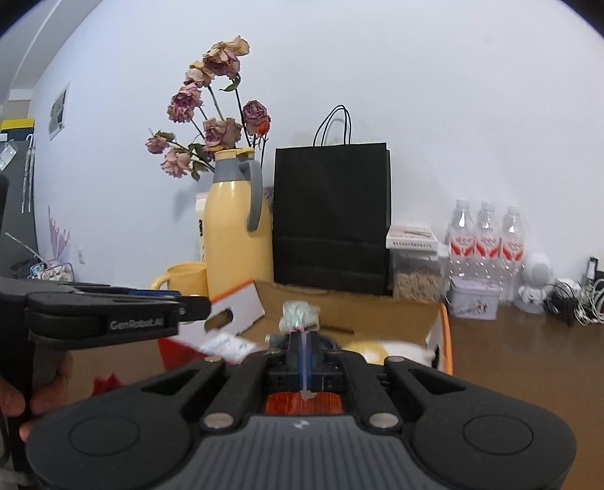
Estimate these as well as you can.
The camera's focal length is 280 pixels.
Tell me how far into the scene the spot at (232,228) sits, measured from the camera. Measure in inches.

19.4 in.

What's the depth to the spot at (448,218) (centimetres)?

57.4 cm.

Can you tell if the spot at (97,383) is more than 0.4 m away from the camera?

No.

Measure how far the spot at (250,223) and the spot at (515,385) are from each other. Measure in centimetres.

49.0 cm.

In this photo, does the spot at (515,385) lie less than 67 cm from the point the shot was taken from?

Yes.

